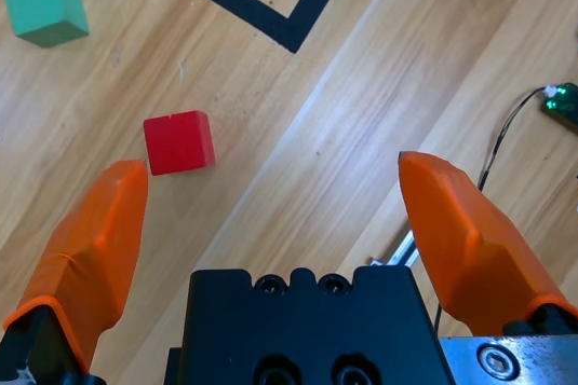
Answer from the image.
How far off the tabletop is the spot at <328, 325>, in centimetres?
It's 26 cm up.

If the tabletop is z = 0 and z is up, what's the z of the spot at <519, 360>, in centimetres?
Its height is 26 cm.

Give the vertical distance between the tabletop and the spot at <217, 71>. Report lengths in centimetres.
Its height is 0 cm.

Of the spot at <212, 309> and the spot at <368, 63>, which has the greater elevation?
The spot at <212, 309> is higher.

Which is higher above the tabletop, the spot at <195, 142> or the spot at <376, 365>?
It's the spot at <376, 365>.

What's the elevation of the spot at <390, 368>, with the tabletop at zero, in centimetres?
It's 27 cm up.

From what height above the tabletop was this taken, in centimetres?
The camera is at 33 cm.

